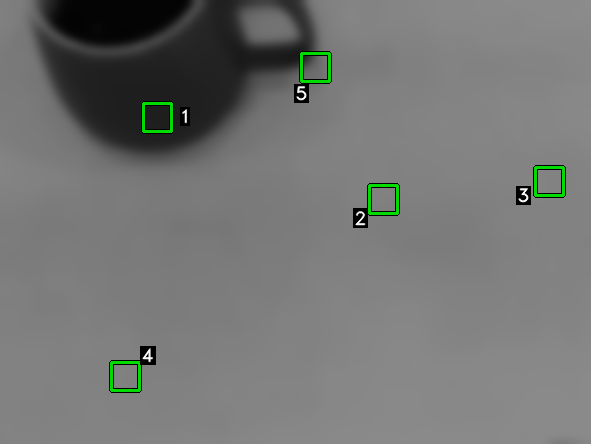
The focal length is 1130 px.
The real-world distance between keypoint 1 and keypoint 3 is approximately eighteen centimetres.
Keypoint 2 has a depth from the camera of fifty-two centimetres.
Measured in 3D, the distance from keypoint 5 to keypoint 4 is seventeen centimetres.
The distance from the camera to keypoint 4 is forty-nine centimetres.
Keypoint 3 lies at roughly fifty-two centimetres from the camera.
